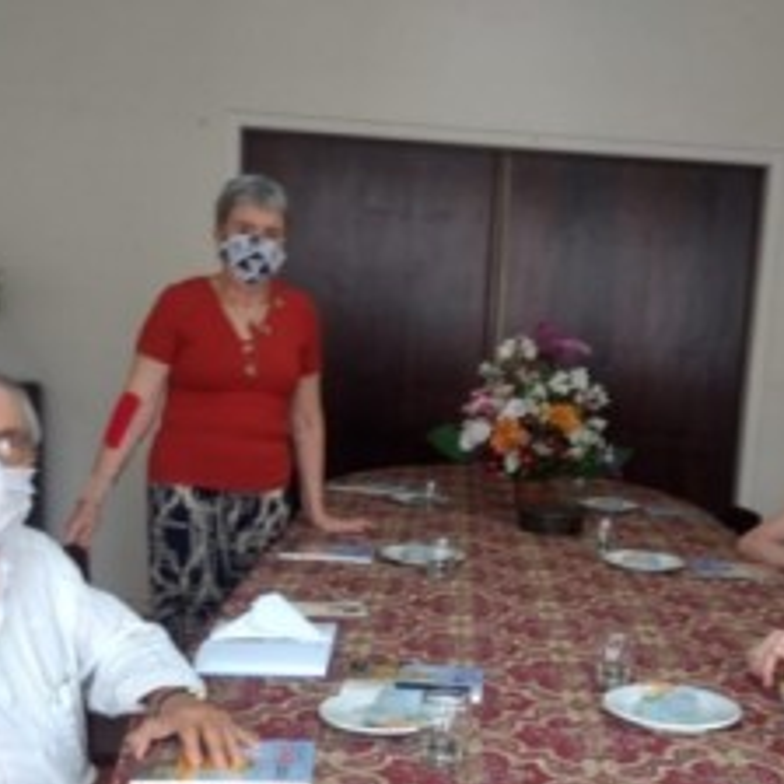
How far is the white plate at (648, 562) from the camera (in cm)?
265.6
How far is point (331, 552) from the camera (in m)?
2.613
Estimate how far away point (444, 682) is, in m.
1.764
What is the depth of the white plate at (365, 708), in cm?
159.1
